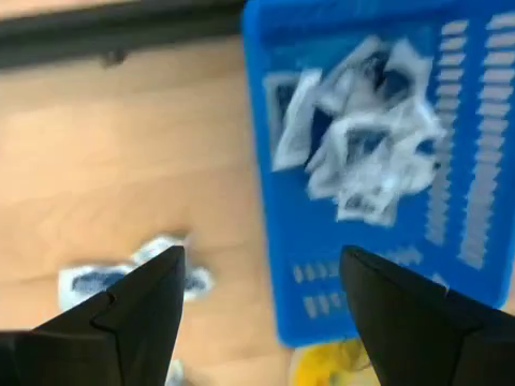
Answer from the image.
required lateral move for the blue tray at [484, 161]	Right
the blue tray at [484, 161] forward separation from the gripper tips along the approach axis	2.3 in
